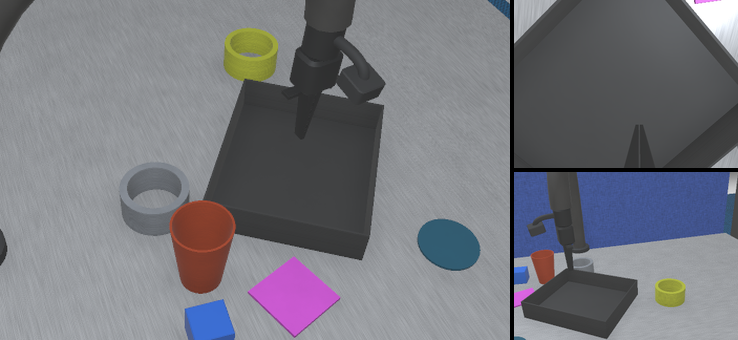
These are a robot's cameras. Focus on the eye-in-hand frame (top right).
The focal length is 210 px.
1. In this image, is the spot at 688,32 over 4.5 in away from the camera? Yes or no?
yes
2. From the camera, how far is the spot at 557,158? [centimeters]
roughly 28.5 cm
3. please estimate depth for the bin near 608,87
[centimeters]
roughly 25.8 cm
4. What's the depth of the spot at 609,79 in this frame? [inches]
roughly 10.1 in
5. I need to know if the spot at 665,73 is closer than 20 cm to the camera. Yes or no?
no
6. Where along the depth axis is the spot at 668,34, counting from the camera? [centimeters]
roughly 24.0 cm
